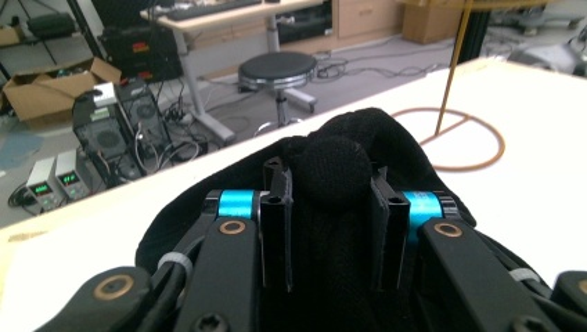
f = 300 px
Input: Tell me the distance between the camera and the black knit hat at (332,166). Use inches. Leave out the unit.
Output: 3.7
